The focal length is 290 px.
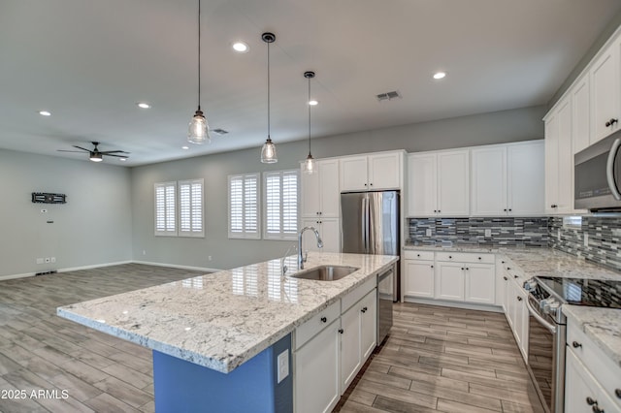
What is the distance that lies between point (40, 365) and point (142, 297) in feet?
6.74

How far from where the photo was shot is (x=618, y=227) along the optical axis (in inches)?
92.2

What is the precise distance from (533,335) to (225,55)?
3.42 metres

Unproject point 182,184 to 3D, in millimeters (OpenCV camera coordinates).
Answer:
(-3436, -588, 7902)

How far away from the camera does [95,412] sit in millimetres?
2137

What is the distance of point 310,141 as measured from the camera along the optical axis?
6.01 metres

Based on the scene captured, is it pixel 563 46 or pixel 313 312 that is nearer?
pixel 313 312

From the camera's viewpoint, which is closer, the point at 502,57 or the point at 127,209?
the point at 502,57

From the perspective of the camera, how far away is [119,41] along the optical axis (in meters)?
2.57

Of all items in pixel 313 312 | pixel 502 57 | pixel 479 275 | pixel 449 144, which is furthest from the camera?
pixel 449 144

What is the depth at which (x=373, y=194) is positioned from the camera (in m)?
4.67

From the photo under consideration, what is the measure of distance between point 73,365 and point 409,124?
543cm

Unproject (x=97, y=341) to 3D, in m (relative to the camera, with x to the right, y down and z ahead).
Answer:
(-2.41, 1.53, 3.32)

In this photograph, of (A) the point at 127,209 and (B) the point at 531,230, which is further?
(A) the point at 127,209

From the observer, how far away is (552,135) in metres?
3.10

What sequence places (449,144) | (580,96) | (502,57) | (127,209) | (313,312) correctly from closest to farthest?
(313,312)
(580,96)
(502,57)
(449,144)
(127,209)

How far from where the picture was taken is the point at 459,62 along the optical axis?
9.75 feet

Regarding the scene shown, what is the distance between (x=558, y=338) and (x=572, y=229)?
2343 millimetres

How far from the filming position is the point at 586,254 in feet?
9.46

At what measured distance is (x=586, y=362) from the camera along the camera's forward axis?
133 centimetres

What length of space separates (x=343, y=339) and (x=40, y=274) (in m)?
8.39

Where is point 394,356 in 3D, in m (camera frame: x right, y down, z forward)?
(0.82, 1.46, 2.86)

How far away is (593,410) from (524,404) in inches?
44.5
